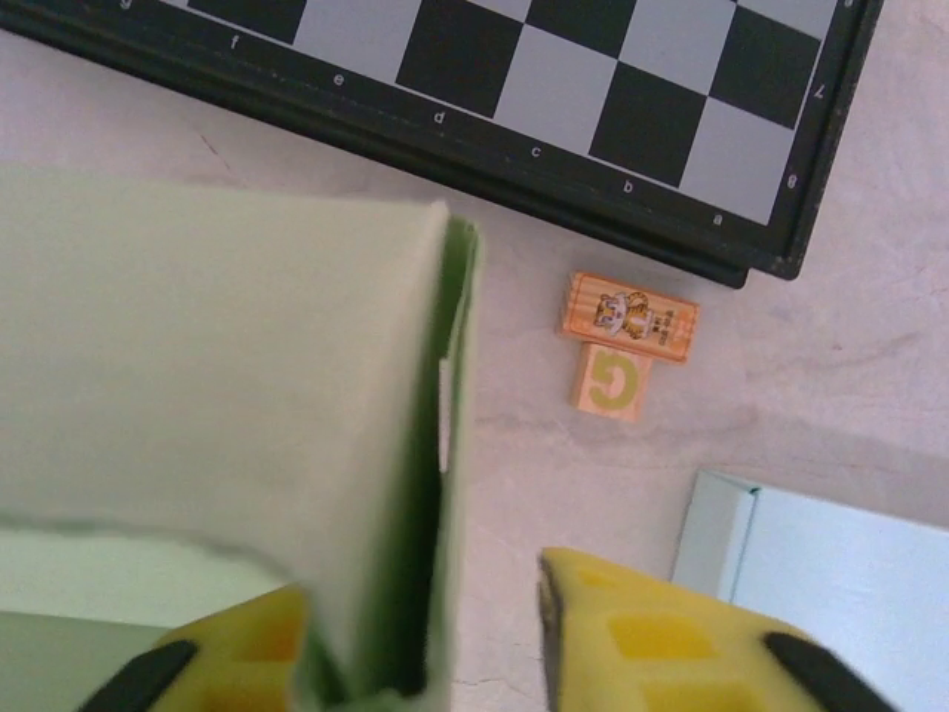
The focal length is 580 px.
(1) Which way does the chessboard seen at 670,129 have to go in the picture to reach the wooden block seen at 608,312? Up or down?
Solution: Down
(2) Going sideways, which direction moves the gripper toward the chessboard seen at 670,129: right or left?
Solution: Right
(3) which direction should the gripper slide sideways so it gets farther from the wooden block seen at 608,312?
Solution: Left
